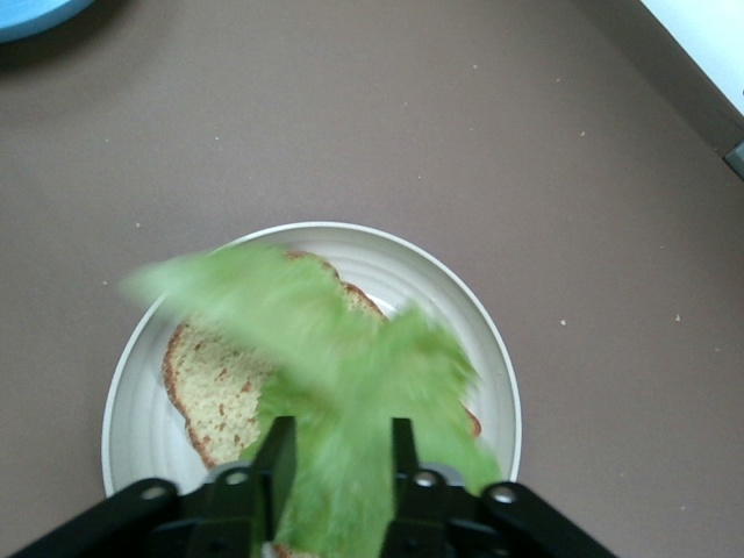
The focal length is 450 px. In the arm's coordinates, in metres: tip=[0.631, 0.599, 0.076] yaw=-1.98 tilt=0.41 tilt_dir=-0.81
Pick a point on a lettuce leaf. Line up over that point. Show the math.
Lettuce leaf: pixel (357, 371)
Going straight down, the gripper lands at: (340, 440)
Offset right in the image ≈ 0.007 m
Offset up in the image ≈ 0.028 m
Image right, in the arm's axes = (cos(yaw), sin(yaw)) = (cos(-1.98), sin(-1.98)) = (-0.398, -0.917)
Image up, in the arm's axes = (-sin(yaw), cos(yaw)) = (0.917, -0.398)
Move = offset right * image right + offset up * image up = 0.007 * (-0.398, -0.917) + 0.028 * (0.917, -0.398) = (0.023, -0.018) m
New position = tip + move = (0.631, 0.599) + (0.023, -0.018) = (0.654, 0.581) m
Length of the move = sqrt(0.023^2 + (-0.018)^2) = 0.029 m
Lined up already (within 0.02 m)? 0.029 >= 0.02, so no
